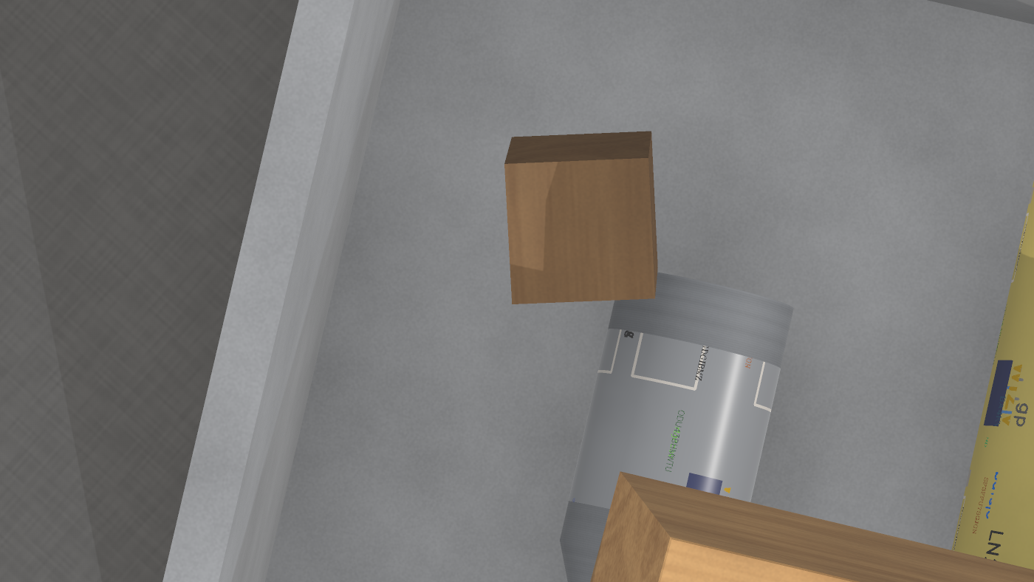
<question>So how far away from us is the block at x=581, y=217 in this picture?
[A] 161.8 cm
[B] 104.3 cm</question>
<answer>[B] 104.3 cm</answer>
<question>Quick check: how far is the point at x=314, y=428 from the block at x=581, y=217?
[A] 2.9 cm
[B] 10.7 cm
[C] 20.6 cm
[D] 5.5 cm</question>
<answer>[B] 10.7 cm</answer>
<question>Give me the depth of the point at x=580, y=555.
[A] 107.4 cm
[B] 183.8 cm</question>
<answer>[A] 107.4 cm</answer>
